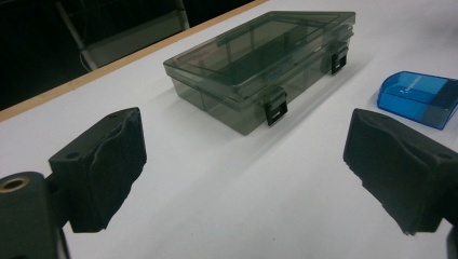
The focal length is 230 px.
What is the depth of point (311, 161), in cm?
19.3
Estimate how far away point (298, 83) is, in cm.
25.0
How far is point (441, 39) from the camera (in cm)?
30.9
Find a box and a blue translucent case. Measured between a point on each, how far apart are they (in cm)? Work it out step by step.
Box: at (245, 83), depth: about 19.7 cm
Blue translucent case: at (417, 95), depth: about 21.8 cm
Difference across the image: about 16.3 cm
Depth difference = 21.8 - 19.7 = 2.1 cm
Total distance = sqrt(difference across the image^2 + depth difference^2) = sqrt(16.3^2 + 2.1^2) = 16.4 cm
